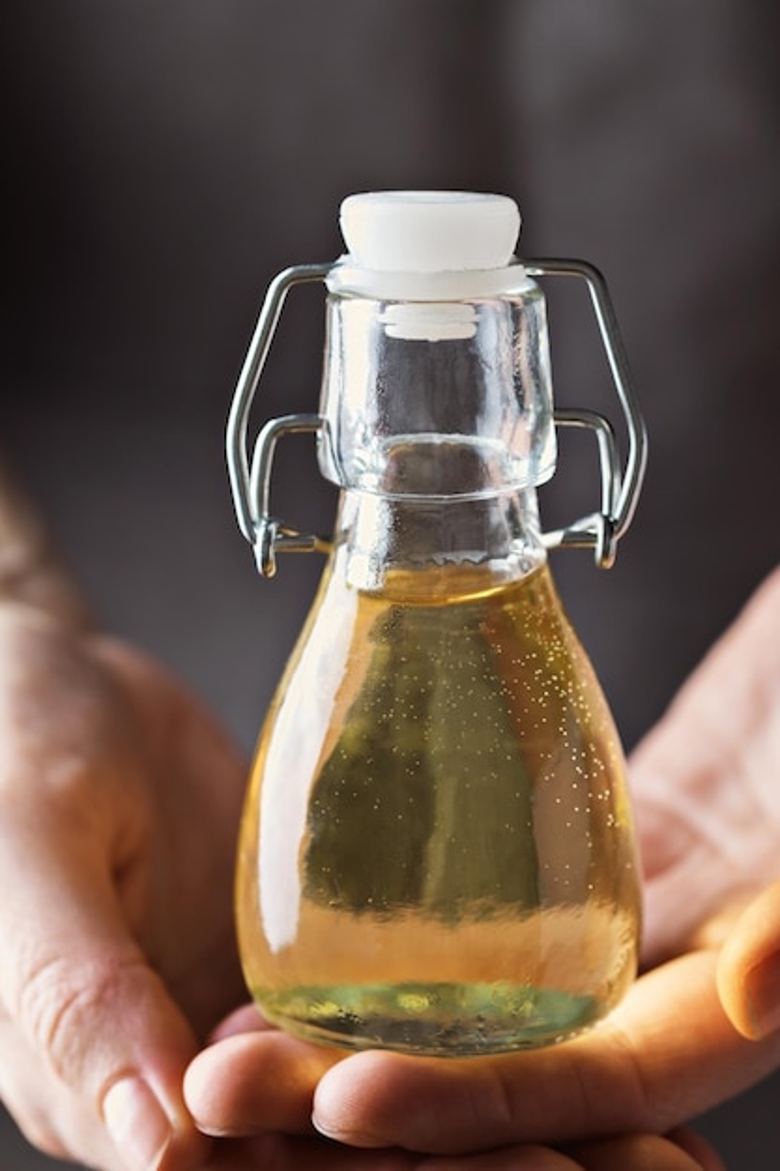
From the viewpoint of this photo, pixel column 449, row 674 is 340 mm away.
From the viewpoint of this photo, pixel column 332, row 969 is 342 mm away.
From the viewpoint of this photo, pixel column 416, row 401 is 338 mm away.
From the viewpoint of this photo, the white ceramic stopper is 328 mm away.
From the viewpoint of this photo, the glass bottle at pixel column 438, row 672 is 340 mm away.
From the viewpoint of this photo, the wire bail closure is 352 mm away.
In this image, the depth of pixel column 491, row 880 is roughly 337 mm.
The segment joining the wire bail closure at pixel column 593, row 421 and the glass bottle at pixel column 438, row 672 has a length of 41 mm.
